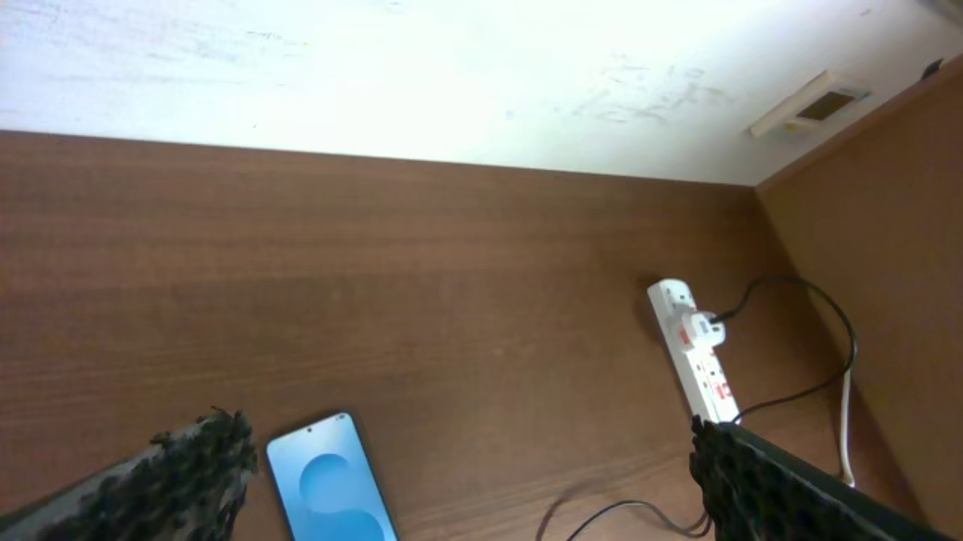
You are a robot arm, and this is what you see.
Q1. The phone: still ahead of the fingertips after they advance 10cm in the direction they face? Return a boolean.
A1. true

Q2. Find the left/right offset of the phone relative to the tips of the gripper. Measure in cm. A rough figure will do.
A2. left 12cm

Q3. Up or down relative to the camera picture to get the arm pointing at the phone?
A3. down

